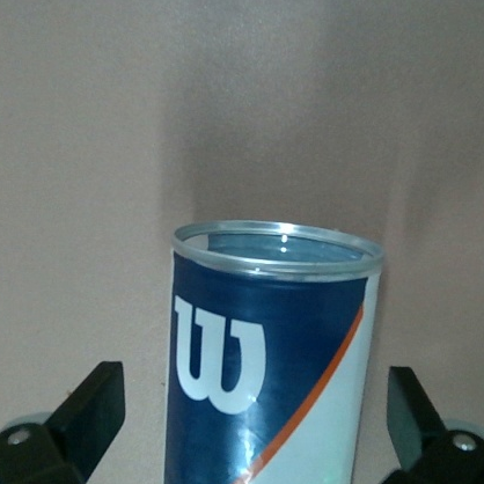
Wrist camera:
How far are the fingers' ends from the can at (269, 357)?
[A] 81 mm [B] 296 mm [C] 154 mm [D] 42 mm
D
